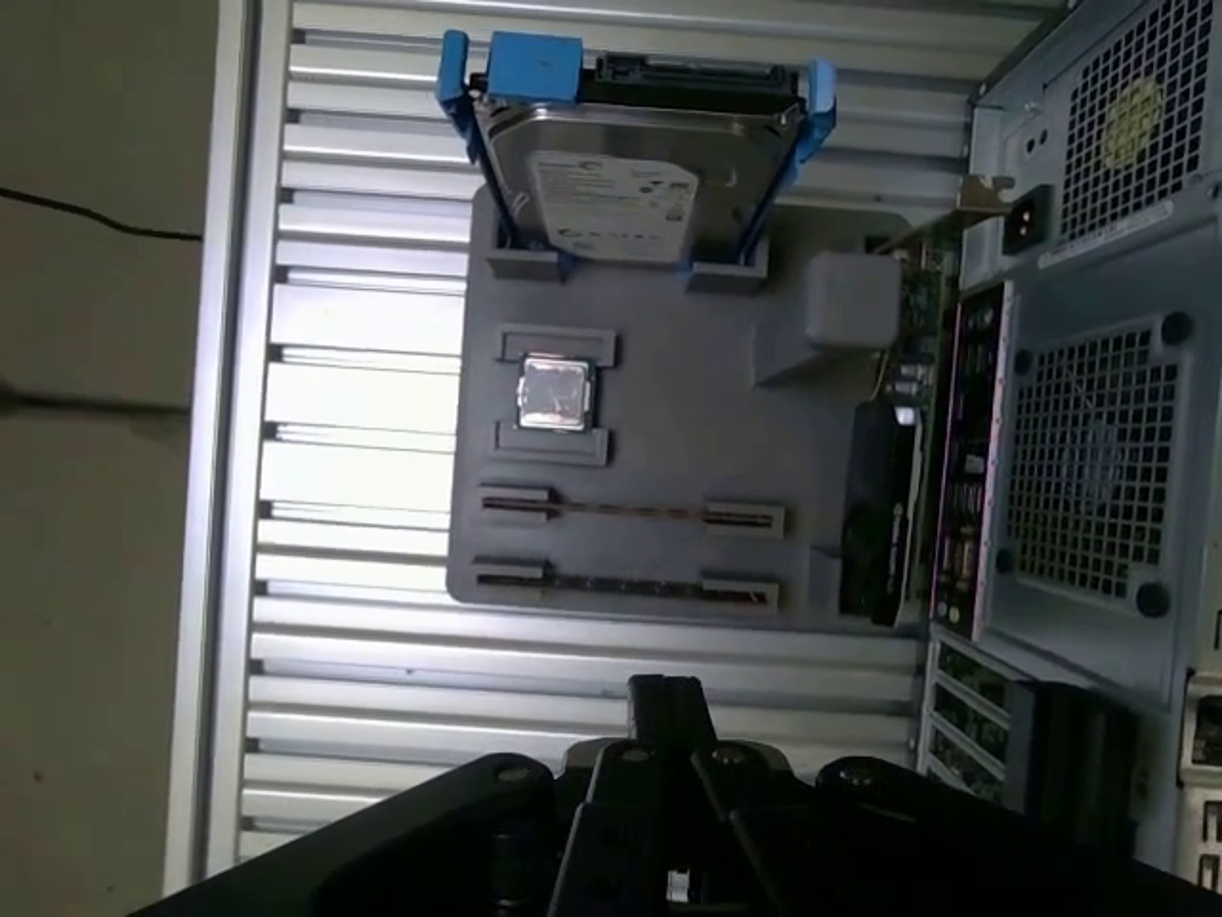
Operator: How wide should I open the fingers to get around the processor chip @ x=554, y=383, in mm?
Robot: 34 mm
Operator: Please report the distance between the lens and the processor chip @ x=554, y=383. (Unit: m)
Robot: 0.358 m
